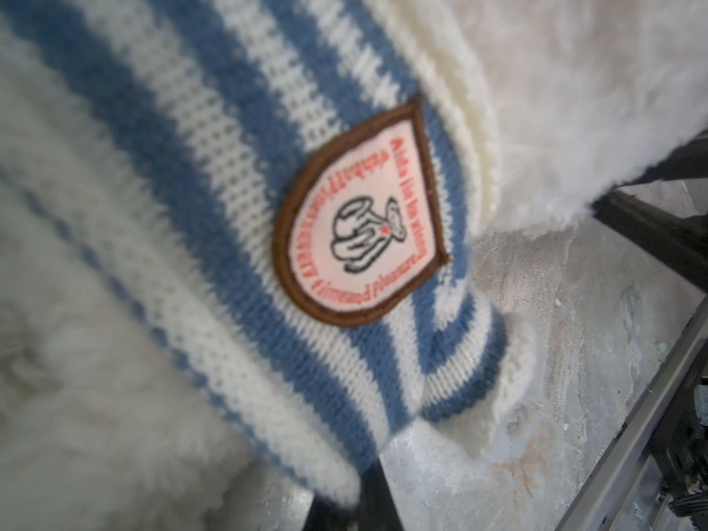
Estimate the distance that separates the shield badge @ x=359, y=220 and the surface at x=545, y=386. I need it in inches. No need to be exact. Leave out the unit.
8

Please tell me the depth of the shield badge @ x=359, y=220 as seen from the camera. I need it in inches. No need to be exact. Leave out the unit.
2

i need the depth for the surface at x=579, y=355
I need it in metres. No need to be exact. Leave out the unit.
0.23

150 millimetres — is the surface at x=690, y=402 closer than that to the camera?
no

